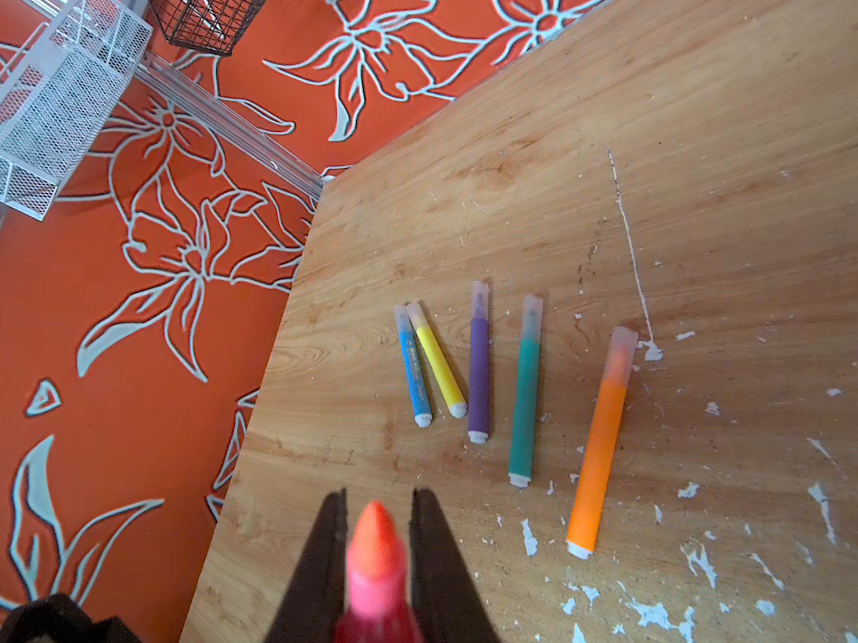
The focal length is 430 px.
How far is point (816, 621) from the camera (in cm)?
18.5
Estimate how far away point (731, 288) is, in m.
0.261
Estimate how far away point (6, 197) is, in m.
0.528
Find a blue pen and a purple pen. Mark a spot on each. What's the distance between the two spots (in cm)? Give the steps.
Blue pen: pixel (422, 410), depth ≈ 39.1 cm
Purple pen: pixel (478, 405), depth ≈ 34.9 cm
Difference in the image plane ≈ 4.5 cm
Depth difference = 39.1 - 34.9 = 4.2 cm
Distance = sqrt(difference in the image plane^2 + depth difference^2) = sqrt(4.5^2 + 4.2^2) = 6.2 cm
